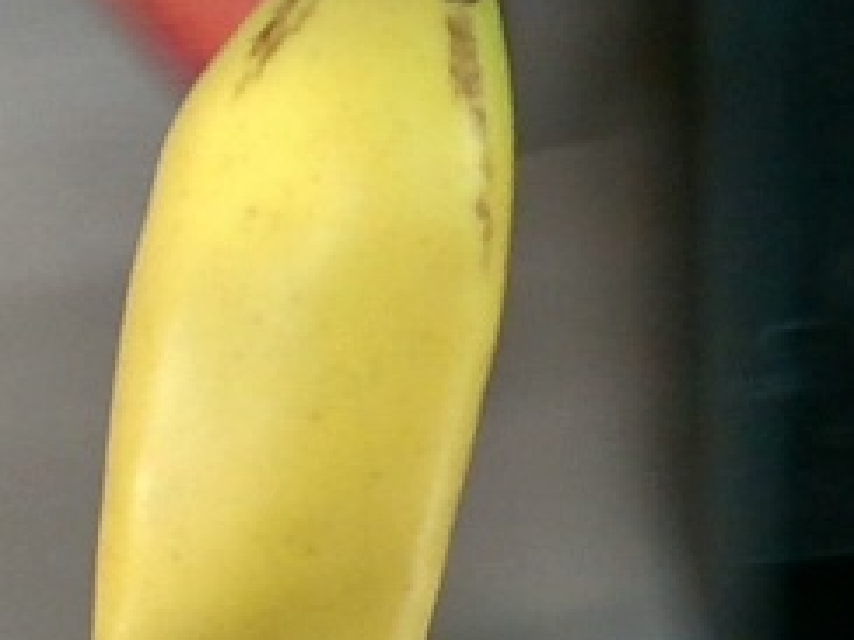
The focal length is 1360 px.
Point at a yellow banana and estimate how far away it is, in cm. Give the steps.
Location: (316, 292)
Edge pixels: (111, 457), (453, 515)
Span in the image = √((453 − 111)² + (515 − 457)²) = 347 px
Physical span ≈ 3.2 cm
Distance = focal length × physical span ÷ span in the image = 1360 × 3.2 ÷ 347 = 12.5 cm
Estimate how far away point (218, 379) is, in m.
0.12
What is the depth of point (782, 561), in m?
0.37
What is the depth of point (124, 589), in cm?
12.4
